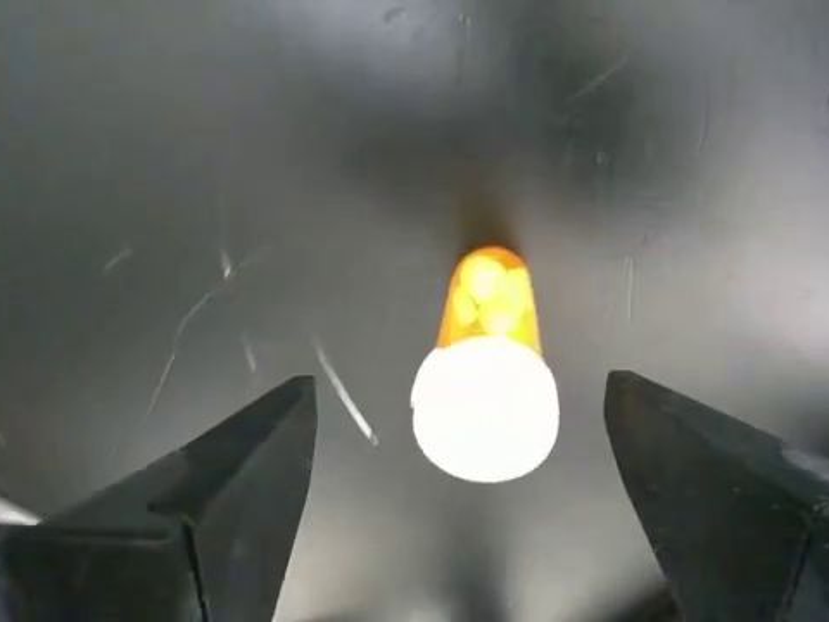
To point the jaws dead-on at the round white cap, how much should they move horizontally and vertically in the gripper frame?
left by 0.3 centimeters, down by 0.7 centimeters
